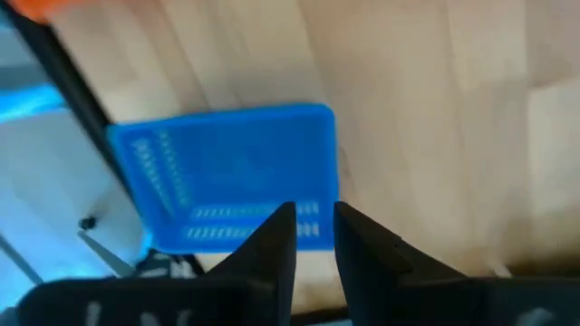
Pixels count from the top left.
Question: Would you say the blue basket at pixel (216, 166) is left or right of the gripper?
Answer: left

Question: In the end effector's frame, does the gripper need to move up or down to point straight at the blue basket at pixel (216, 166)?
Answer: down

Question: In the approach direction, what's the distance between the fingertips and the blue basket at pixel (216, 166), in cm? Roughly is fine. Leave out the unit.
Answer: 15

